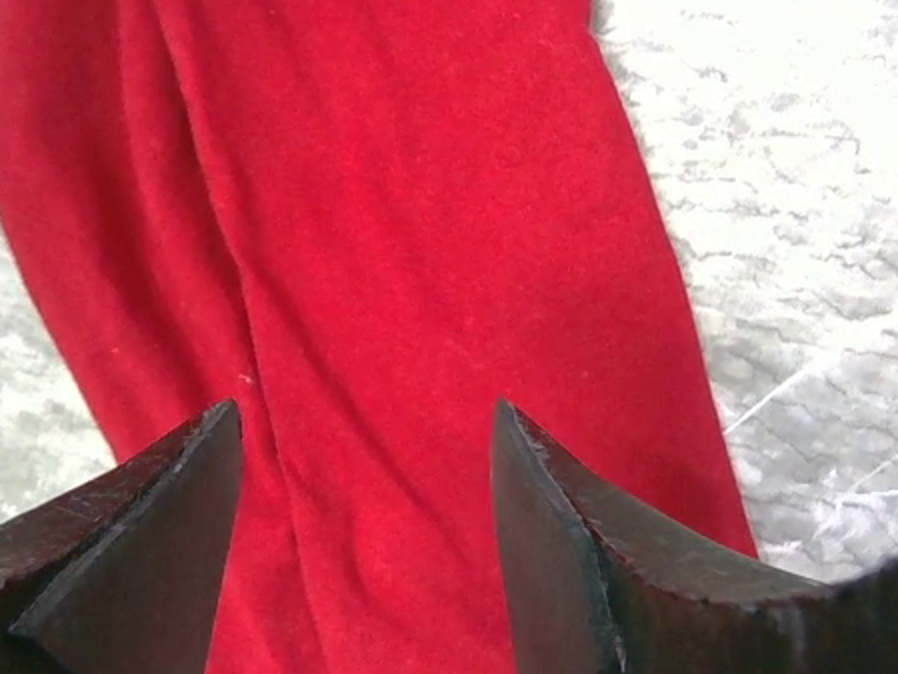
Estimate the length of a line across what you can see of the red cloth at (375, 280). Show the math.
True size ≈ 19.5 cm
Edges: (73, 368), (653, 201)
Apparent size = √((653 - 73)² + (368 - 201)²) = 604 px
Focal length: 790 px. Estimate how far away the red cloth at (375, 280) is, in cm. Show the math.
Distance = focal length × true size / apparent size = 790 × 19.5 / 604 = 25.5 cm
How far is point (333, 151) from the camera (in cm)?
24.7
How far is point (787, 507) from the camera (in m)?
0.230
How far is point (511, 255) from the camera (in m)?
0.237
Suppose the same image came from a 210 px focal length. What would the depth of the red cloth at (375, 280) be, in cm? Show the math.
Distance = focal length × true size / apparent size = 210 × 19.5 / 604 = 6.8 cm
